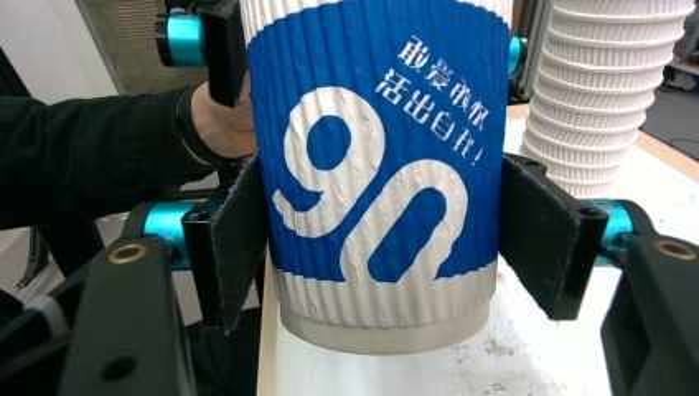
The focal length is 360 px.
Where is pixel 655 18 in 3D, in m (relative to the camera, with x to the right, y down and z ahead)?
(0.184, -0.107, 0.214)

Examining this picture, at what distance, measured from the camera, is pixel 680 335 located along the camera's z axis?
5.3 cm

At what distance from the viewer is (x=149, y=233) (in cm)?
8.1

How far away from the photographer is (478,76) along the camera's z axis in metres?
0.08

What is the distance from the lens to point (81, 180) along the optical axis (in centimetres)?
31.3

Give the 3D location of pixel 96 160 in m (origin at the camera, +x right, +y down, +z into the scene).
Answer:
(-0.212, -0.031, 0.298)

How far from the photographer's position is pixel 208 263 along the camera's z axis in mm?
76

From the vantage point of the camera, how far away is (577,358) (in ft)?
0.89

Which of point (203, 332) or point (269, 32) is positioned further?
point (203, 332)

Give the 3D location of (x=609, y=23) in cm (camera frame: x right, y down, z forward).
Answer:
(16.1, -10.7, 22.0)

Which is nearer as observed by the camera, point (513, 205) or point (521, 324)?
point (513, 205)

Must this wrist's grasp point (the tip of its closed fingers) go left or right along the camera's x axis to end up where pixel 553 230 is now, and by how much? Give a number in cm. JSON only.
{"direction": "right", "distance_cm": 3.7}

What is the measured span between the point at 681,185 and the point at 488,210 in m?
0.51

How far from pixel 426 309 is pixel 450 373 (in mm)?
213

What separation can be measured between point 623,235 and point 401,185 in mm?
51

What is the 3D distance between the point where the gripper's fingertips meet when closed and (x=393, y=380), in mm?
203

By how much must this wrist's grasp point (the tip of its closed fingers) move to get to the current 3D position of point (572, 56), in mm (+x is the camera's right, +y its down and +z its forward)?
(143, -102, 130)

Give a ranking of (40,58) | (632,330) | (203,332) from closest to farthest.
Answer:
(632,330) < (203,332) < (40,58)

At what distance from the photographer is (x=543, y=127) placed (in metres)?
0.28

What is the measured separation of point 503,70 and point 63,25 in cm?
277.7

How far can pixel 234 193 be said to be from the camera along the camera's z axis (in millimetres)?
84

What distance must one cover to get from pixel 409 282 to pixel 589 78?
0.778 ft

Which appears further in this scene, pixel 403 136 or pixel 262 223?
pixel 262 223

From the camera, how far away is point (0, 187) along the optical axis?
310 mm

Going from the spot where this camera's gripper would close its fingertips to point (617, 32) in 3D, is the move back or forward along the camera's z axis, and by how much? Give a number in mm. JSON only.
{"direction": "forward", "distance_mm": 109}

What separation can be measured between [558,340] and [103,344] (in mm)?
320

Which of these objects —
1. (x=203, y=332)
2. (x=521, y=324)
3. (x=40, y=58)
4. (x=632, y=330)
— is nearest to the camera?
(x=632, y=330)
